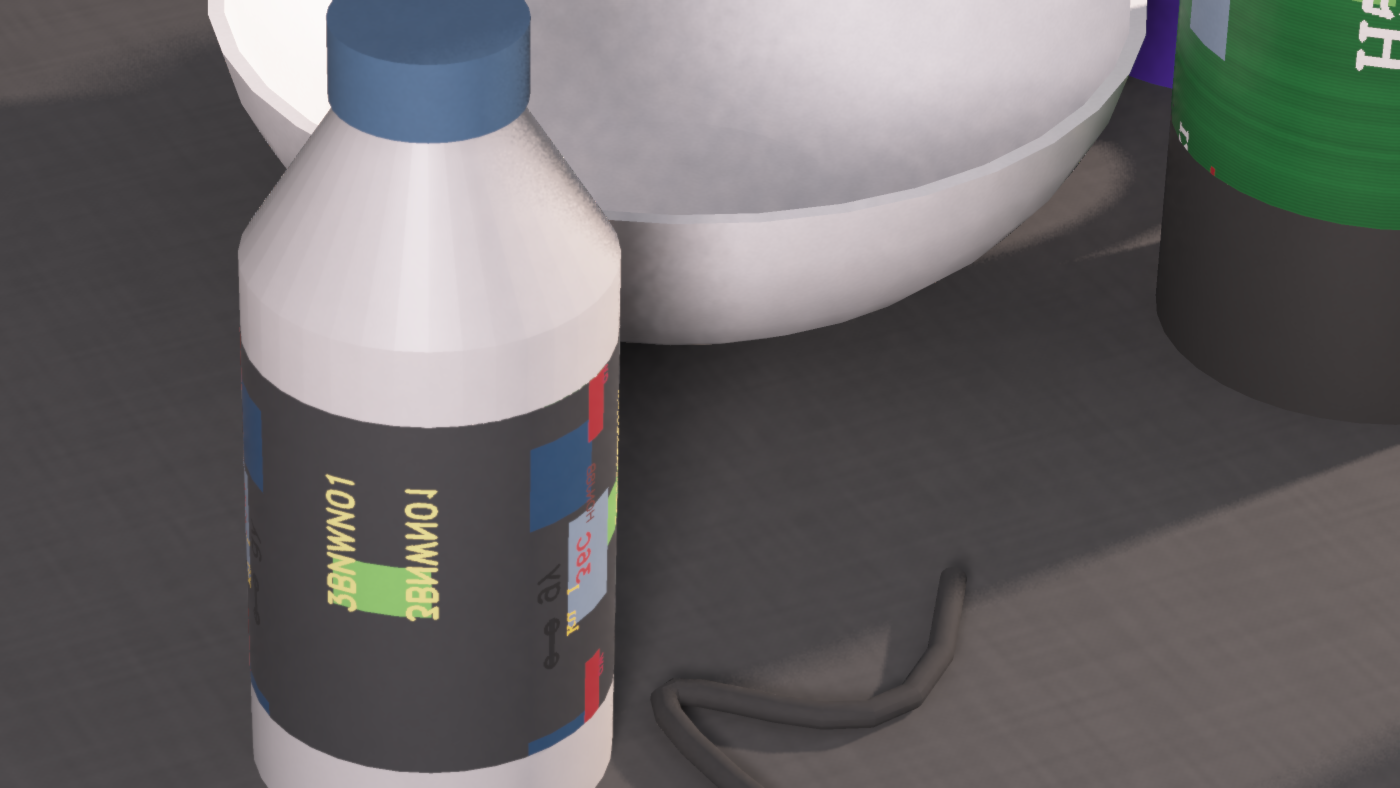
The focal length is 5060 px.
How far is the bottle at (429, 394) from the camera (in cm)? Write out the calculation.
Physical span ≈ 5.7 cm
Endpoints: (242, 394), (618, 394)
Span in the image = 618 - 242 = 376 px
Distance = focal length · physical span / span in the image = 5060 · 5.7 / 376 = 76.7 cm
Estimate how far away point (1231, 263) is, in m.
0.895
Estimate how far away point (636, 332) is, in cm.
88.4
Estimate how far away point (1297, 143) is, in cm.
87.4
